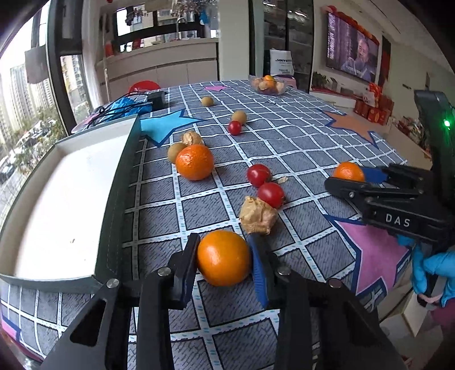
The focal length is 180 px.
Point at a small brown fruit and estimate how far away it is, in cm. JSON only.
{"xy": [176, 148], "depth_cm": 18.9}
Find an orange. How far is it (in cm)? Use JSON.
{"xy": [223, 252], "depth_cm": 9.4}
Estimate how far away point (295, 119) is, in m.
0.308
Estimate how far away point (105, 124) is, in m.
0.254
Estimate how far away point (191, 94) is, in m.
0.460
